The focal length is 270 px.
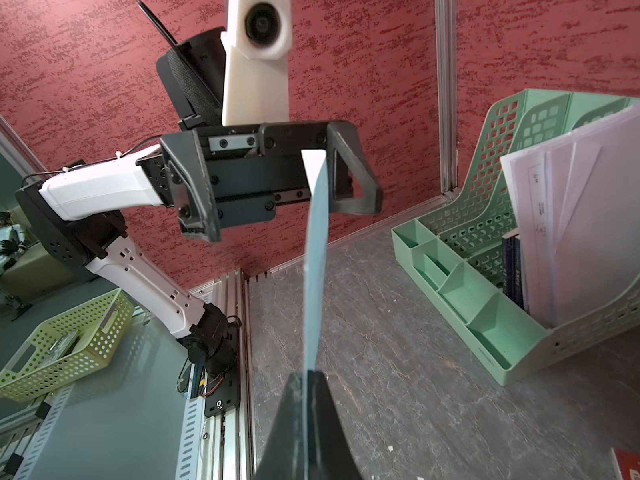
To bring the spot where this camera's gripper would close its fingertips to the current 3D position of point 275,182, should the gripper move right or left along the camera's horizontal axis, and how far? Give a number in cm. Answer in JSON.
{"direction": "left", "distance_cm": 3.1}

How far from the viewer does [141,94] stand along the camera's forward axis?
569 millimetres

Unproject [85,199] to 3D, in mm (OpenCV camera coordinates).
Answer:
(-303, -49, 327)

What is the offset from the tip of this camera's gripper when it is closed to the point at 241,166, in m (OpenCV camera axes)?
(-0.055, -0.101, 0.102)

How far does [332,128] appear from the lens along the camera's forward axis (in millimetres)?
196

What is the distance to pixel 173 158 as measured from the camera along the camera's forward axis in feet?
0.486

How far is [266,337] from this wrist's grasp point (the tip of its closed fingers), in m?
0.566

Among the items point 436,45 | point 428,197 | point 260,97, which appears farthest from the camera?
point 428,197

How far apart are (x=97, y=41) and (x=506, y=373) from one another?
0.912 meters

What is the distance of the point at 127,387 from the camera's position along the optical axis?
61.6 cm

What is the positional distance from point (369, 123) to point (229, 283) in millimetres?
594

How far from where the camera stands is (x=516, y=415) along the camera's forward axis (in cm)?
40.5

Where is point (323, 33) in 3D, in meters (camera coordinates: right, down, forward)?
(0.007, -0.444, 0.614)

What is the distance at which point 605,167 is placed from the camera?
1.153 ft

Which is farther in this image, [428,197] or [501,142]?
[428,197]

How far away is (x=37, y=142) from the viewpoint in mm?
555

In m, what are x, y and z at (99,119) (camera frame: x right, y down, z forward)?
(-0.496, -0.252, 0.568)

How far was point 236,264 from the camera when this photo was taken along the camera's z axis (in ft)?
2.768

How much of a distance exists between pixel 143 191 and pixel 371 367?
1.489ft

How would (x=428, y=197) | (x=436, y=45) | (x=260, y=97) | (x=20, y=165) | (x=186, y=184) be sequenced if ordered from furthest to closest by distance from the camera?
(x=428, y=197) → (x=436, y=45) → (x=20, y=165) → (x=260, y=97) → (x=186, y=184)

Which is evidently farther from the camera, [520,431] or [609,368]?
[609,368]

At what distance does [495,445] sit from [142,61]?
0.885 m

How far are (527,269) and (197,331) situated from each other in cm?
55.2

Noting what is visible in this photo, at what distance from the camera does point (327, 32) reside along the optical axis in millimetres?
615

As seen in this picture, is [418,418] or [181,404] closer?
[418,418]

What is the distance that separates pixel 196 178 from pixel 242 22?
3.61 inches

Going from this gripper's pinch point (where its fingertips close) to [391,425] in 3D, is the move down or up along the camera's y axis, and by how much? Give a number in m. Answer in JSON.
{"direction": "down", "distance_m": 0.221}
